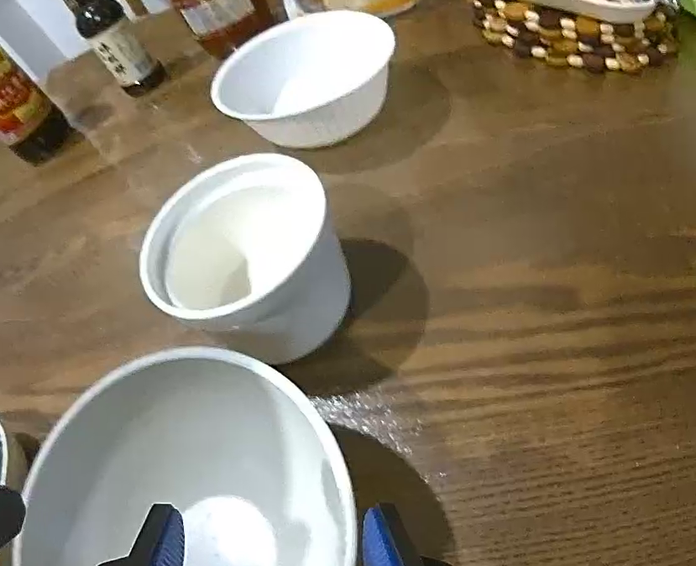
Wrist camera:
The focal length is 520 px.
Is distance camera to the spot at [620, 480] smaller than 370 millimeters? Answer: Yes.
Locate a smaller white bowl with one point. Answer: [304, 73]
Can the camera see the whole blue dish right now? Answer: No.
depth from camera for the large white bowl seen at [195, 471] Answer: 196 millimeters or so.
